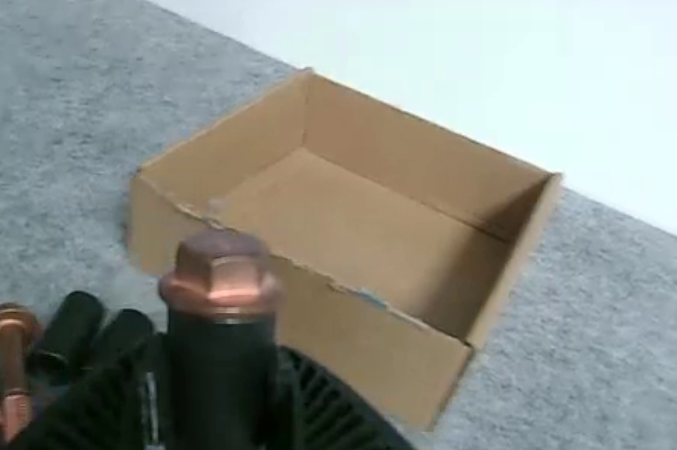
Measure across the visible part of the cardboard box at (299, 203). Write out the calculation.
Actual size ≈ 14.8 cm
Endpoints: (183, 142), (499, 308)
Size in pixels = √((499 - 183)² + (308 - 142)²) = 357 px
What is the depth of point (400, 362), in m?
0.249
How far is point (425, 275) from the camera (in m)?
0.336
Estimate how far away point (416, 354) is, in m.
0.244
